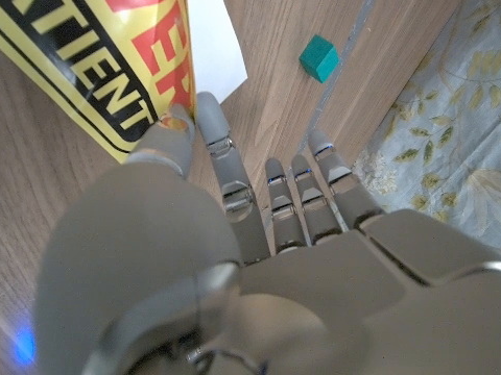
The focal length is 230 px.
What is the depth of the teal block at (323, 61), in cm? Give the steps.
True size ≈ 3.4 cm
Edge pixels: (305, 48), (334, 69)
Size in the image = √((334 - 305)² + (69 - 48)²) = 36 px
Depth = focal length · true size / size in the image = 230 · 3.4 / 36 = 21.7 cm
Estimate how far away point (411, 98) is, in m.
0.44
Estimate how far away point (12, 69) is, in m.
0.12
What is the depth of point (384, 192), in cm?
52.9
